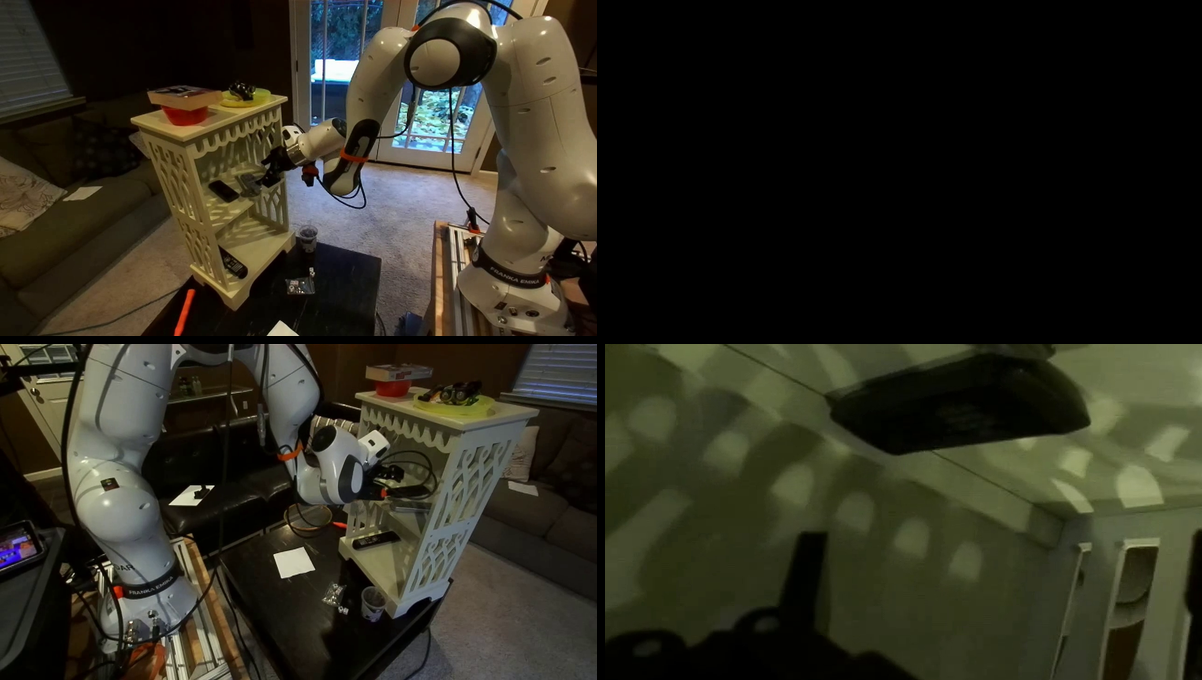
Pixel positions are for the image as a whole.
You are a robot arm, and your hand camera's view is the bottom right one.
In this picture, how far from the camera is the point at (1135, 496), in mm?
~409 mm.
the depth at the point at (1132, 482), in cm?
~39.3 cm.
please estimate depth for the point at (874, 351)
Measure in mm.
~338 mm.
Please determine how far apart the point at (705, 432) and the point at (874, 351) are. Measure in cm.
~11.7 cm.
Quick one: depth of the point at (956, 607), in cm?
~45.0 cm.
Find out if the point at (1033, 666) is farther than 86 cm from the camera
No.
